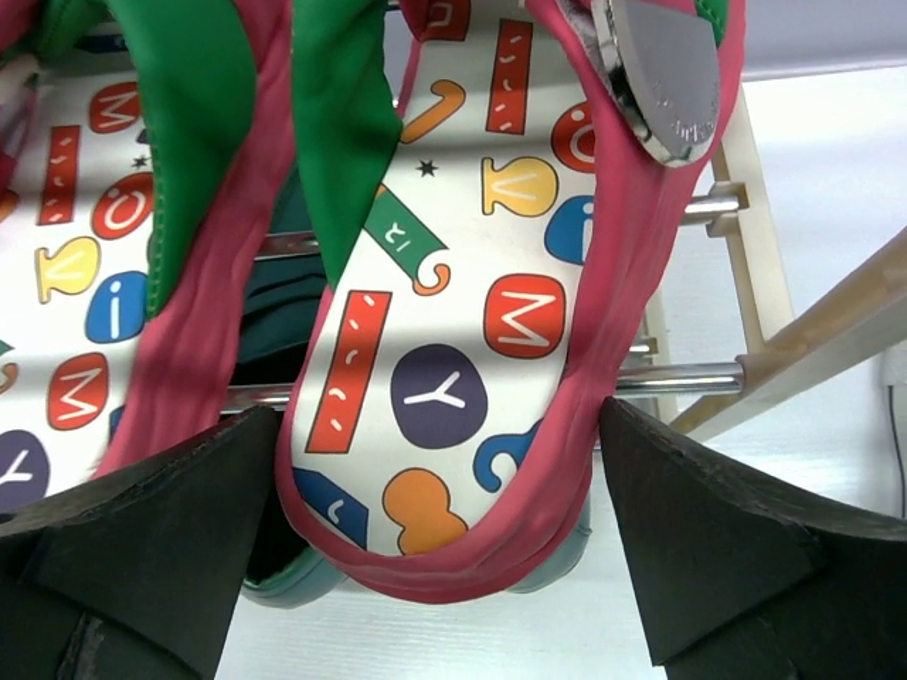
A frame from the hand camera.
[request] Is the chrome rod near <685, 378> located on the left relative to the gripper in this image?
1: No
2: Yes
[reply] 1: No
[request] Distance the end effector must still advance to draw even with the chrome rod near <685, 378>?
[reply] 1.8 cm.
